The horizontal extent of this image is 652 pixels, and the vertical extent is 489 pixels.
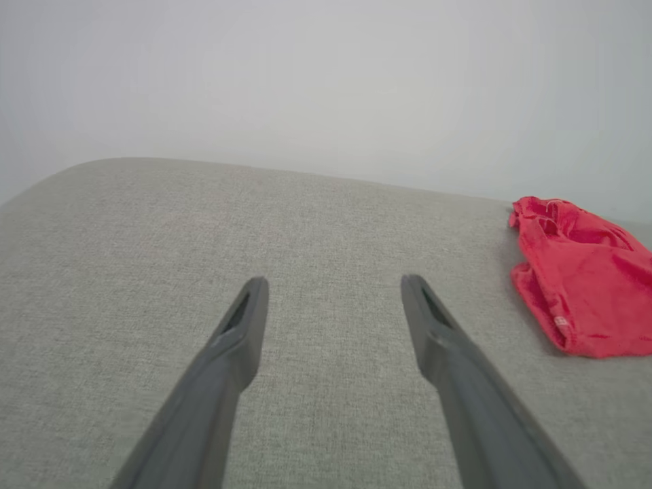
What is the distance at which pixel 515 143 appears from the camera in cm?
55.5

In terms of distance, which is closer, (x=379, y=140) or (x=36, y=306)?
(x=36, y=306)

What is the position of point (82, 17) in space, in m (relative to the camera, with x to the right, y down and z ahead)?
(-0.346, -0.322, 0.459)

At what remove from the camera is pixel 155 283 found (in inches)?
9.65

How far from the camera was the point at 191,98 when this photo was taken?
0.52 m

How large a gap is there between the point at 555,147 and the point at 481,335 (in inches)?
19.55

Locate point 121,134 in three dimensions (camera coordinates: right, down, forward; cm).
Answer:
(-34.4, -18.4, 56.0)

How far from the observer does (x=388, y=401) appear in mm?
190

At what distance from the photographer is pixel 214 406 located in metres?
0.07

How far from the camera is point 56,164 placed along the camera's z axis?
1.959 ft

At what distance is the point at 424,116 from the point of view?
1.743ft

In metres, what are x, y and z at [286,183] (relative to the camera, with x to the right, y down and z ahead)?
(-0.048, -0.073, 0.403)

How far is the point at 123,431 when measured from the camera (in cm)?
16.8

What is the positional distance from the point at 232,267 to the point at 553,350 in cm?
24.0

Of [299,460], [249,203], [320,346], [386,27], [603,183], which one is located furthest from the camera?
[603,183]

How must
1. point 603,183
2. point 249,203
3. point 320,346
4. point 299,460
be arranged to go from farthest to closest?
point 603,183 > point 249,203 > point 320,346 > point 299,460

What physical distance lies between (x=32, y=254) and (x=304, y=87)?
0.40m

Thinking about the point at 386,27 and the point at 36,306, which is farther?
the point at 386,27

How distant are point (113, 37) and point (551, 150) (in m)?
0.72

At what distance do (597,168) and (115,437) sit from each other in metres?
0.76

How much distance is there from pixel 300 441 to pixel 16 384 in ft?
0.52

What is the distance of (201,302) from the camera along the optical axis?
234 millimetres

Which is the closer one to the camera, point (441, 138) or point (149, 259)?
point (149, 259)
